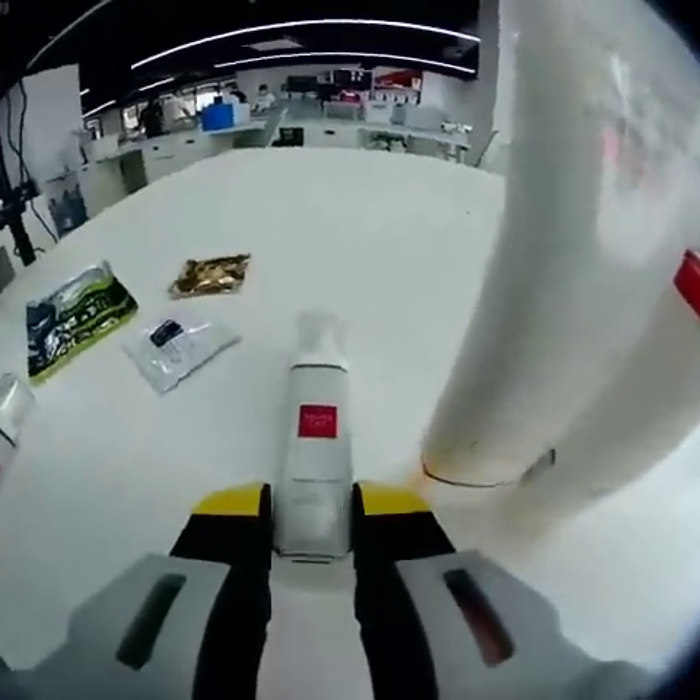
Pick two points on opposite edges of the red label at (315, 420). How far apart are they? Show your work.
Physical size ~ 1.4 cm
Opposite edges: (300, 420), (336, 422)
Apparent size = sqrt((336 - 300)**2 + (422 - 420)**2) = 36 px
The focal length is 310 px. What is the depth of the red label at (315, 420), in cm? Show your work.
Depth = focal length * physical size / apparent size = 310 * 1.4 / 36 = 12.1 cm
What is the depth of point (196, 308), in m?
0.22
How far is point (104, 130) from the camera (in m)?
3.02
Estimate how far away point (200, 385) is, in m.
0.17
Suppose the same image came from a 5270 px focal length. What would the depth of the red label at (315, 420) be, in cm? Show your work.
Depth = focal length * physical size / apparent size = 5270 * 1.4 / 36 = 204.9 cm
